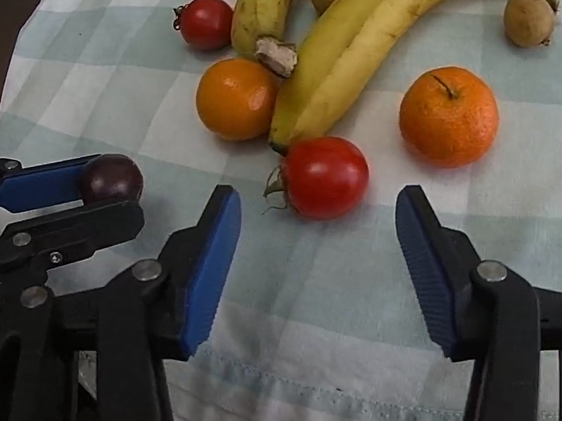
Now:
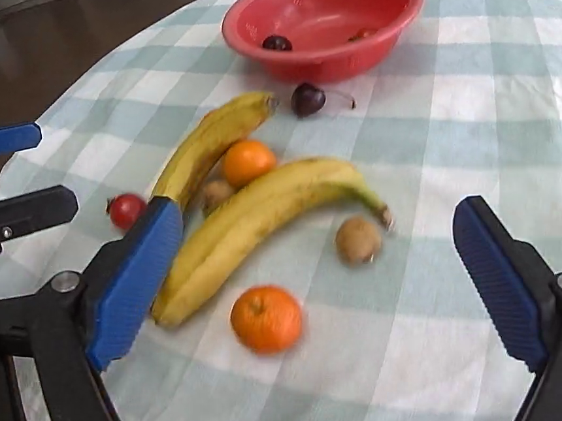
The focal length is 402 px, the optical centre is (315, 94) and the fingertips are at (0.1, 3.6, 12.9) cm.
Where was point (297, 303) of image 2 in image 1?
[487, 87]
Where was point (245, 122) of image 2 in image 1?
out of view
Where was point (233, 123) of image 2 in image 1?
out of view
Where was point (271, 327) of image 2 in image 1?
[469, 118]
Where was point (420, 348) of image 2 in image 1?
out of view
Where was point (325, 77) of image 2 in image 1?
out of view
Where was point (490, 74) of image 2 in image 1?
out of view
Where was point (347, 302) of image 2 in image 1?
[531, 95]
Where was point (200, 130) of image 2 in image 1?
out of view
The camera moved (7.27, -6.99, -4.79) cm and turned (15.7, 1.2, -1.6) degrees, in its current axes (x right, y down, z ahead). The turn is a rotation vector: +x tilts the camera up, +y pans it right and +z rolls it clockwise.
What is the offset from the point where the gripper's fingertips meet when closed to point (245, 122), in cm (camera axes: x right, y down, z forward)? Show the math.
In image 1: out of view, so can't triangulate
Depth by eye ~ 26.8 cm
Right of the camera = (x - centre x) * depth / focal length = (245 - 315) * 26.8 / 402 = -4.7 cm
Down from the camera = (y - centre y) * depth / focal length = (122 - 94) * 26.8 / 402 = 1.9 cm
From the fingertips = (right, down, depth) - fingertips = (-4.7, 1.9, 26.8) - (0.1, 3.6, 12.9) = (-4.8, -1.7, 13.9) cm
Between the fingers? no
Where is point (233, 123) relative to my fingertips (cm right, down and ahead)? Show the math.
In image 1: out of view, so can't triangulate
Depth by eye ~ 26.9 cm
Right of the camera = (x - centre x) * depth / focal length = (233 - 315) * 26.9 / 402 = -5.5 cm
Down from the camera = (y - centre y) * depth / focal length = (123 - 94) * 26.9 / 402 = 1.9 cm
From the fingertips = (right, down, depth) - fingertips = (-5.5, 1.9, 26.9) - (0.1, 3.6, 12.9) = (-5.6, -1.7, 14.0) cm
Between the fingers? no
